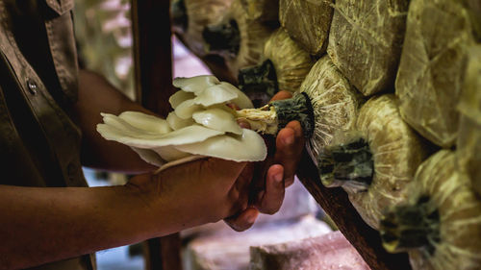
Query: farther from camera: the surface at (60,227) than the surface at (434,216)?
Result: Yes
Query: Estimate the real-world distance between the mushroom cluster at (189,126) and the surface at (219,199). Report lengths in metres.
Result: 0.073 meters
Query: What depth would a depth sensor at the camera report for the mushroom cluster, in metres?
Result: 0.613 meters
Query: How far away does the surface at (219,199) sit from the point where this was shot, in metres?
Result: 0.638 meters
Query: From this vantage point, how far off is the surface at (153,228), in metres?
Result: 0.638 meters
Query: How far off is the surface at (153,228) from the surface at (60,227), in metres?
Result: 0.080 meters
